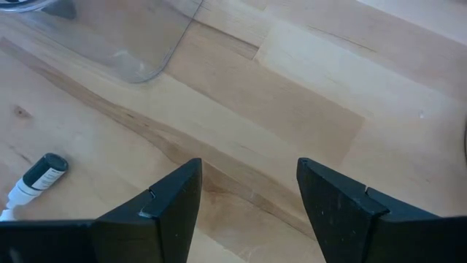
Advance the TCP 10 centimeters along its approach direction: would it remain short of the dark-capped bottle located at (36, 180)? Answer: No
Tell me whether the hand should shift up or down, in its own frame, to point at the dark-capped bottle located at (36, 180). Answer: Down
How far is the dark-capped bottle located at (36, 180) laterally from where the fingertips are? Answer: Left: 6.1 inches
